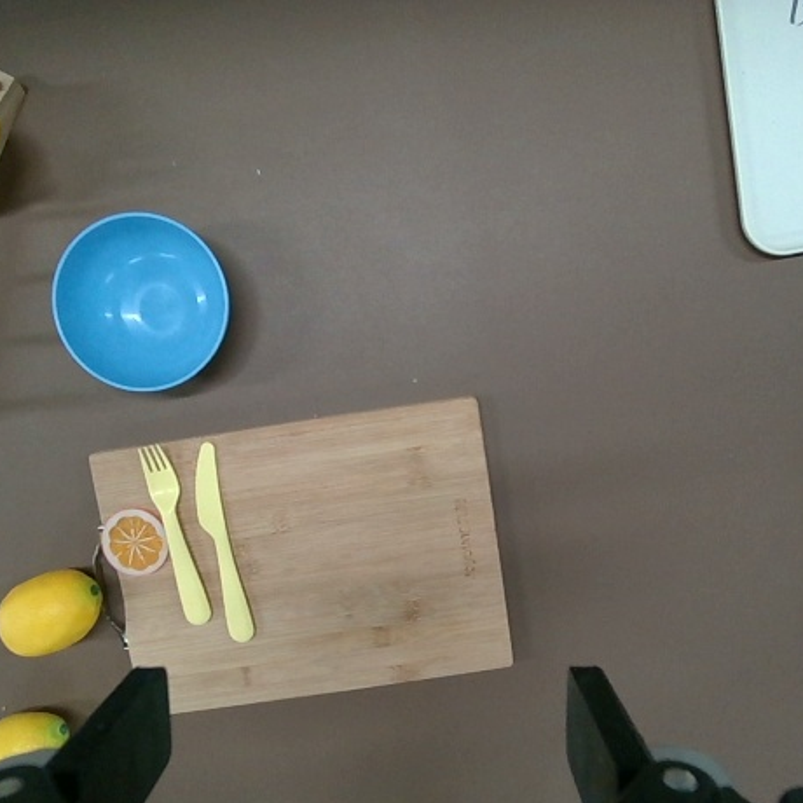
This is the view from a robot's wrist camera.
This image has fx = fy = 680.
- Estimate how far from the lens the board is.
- ~57.2 centimeters
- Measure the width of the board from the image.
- ~23.9 centimeters
